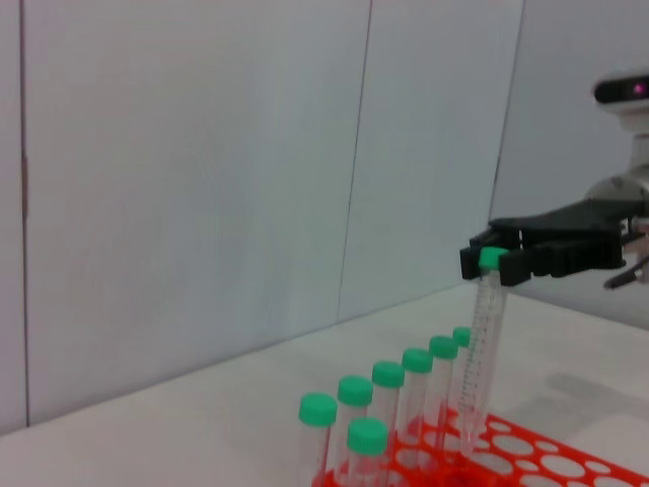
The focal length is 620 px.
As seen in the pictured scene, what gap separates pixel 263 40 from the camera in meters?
0.602

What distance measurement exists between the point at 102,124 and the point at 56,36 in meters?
0.073

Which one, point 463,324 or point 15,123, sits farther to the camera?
point 463,324

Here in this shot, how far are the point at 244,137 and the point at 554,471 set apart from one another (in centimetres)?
39.9

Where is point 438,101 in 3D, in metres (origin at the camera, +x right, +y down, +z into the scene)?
(0.167, -0.199, 0.854)

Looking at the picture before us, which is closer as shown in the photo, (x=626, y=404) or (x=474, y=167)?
(x=626, y=404)

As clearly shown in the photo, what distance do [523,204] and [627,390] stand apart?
1.264ft

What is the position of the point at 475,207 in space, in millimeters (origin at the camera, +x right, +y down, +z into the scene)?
(255, -63, 1001)

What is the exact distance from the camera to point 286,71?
633 mm

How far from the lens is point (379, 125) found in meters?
0.769

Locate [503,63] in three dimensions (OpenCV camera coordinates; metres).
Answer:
(0.287, -0.283, 0.963)

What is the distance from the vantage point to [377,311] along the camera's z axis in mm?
863

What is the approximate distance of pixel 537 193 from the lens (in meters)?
0.988

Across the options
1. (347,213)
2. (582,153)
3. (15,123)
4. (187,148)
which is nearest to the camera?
(15,123)

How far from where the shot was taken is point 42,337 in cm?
50.4

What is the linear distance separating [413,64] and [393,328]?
341mm

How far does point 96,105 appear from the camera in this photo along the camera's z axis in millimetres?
492

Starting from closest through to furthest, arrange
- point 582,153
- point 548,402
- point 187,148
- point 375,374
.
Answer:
1. point 375,374
2. point 187,148
3. point 548,402
4. point 582,153

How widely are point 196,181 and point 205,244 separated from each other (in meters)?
0.064

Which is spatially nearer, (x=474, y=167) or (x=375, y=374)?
(x=375, y=374)

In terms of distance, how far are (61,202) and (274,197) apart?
23.1 cm

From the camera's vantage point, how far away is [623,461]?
0.547 m

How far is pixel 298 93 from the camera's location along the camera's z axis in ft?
2.140
